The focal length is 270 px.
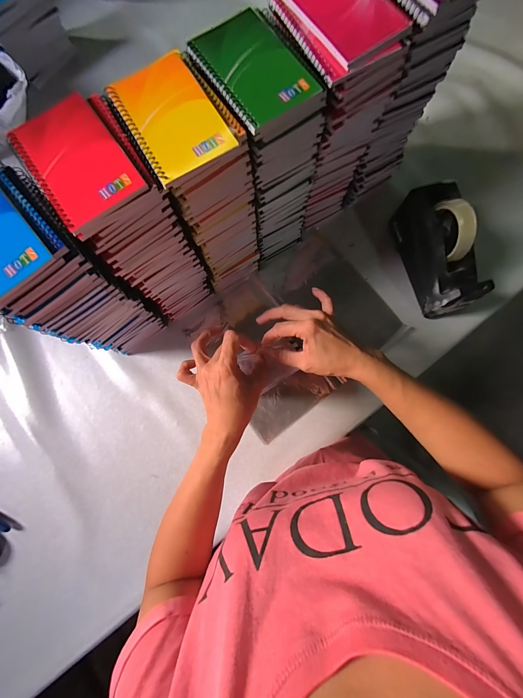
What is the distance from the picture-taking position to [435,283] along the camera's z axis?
45.3 cm

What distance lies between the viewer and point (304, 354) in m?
0.324

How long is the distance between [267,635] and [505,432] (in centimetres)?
168.1

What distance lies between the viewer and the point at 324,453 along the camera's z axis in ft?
1.318

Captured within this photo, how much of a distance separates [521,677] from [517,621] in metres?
0.024

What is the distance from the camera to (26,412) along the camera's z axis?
0.479 meters

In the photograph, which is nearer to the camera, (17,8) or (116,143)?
(116,143)

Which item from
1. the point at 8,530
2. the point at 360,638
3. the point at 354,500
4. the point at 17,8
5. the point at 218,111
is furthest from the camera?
the point at 17,8

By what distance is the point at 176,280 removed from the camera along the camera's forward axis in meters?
0.404

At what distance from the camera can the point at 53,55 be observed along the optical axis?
0.565 m

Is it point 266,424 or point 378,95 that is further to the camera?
point 266,424

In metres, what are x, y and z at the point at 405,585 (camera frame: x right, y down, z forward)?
(0.093, 0.153, 0.177)

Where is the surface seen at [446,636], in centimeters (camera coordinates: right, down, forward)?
(10.1, 15.7, 15.0)

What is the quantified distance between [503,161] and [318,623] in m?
0.753

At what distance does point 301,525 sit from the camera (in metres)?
0.236

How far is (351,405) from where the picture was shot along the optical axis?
472mm

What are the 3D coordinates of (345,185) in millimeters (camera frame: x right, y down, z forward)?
(142, -277, 464)

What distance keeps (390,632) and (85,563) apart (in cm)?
48.9

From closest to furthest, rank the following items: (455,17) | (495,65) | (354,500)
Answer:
(354,500) < (455,17) < (495,65)

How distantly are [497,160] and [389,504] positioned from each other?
2.150 ft

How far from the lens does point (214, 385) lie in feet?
0.991

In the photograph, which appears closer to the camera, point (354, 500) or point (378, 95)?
point (354, 500)

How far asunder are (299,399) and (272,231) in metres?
0.286
